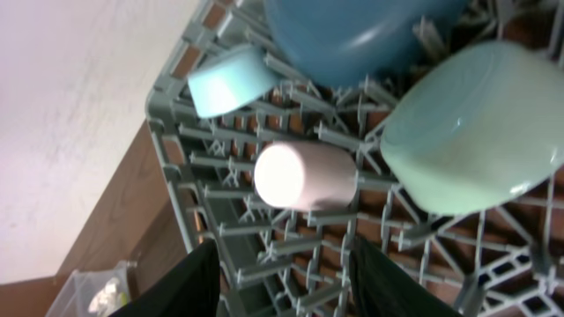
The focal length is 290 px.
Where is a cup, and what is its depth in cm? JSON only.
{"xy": [304, 170], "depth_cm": 23.7}
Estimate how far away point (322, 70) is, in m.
0.269
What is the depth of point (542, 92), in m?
0.137
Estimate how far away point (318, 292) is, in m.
0.280
